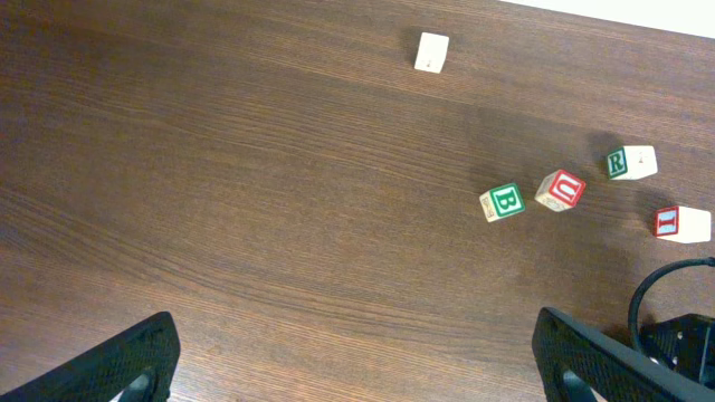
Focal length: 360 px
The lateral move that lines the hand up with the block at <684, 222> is 32.8 cm to the right.
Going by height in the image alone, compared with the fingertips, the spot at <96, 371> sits lower.
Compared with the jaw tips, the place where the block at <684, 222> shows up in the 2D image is higher.
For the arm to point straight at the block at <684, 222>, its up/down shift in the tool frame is 10.5 cm down.
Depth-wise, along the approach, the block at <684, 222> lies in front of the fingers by 24.5 cm.
